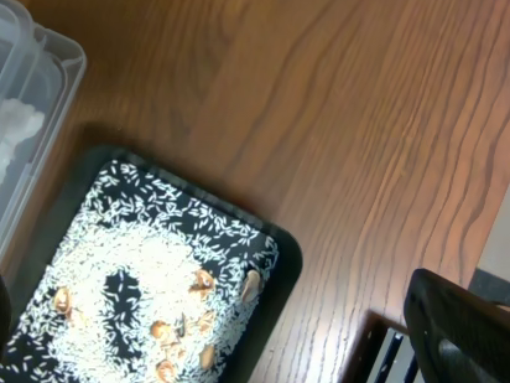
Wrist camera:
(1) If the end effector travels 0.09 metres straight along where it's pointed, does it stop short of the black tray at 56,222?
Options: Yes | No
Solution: Yes
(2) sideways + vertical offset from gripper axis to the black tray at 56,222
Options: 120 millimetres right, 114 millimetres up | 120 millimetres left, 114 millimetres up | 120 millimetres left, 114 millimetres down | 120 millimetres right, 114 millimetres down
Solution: 120 millimetres left, 114 millimetres down
